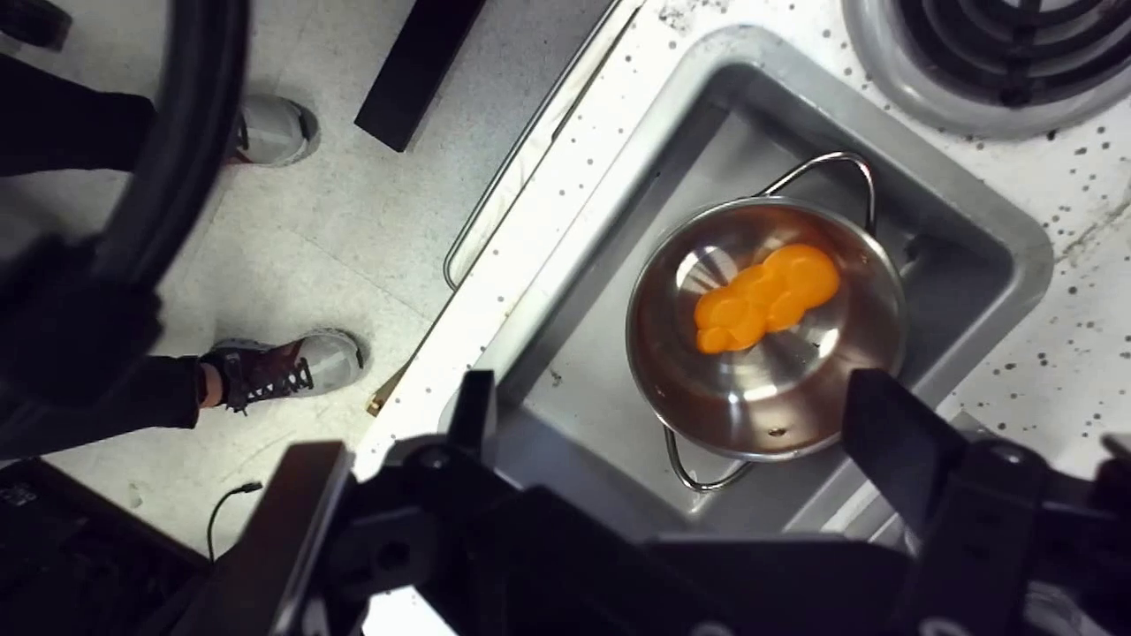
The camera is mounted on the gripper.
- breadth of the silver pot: 13.0 centimetres
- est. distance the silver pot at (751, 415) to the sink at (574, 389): 10.5 centimetres
